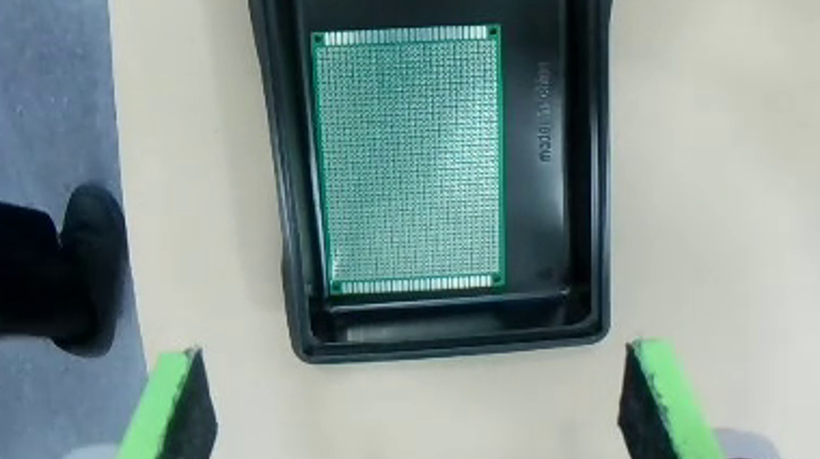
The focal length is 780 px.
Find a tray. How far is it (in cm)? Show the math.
Pixel: (585, 134)
Edges: (272, 140), (606, 117)
Apparent size = √((606 - 272)² + (140 - 117)²) = 335 px
Real size ≈ 13.1 cm
Depth = focal length · real size / apparent size = 780 · 13.1 / 335 = 30.5 cm
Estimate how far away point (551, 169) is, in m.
0.335
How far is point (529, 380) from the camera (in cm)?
36.3
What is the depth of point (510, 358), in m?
0.359
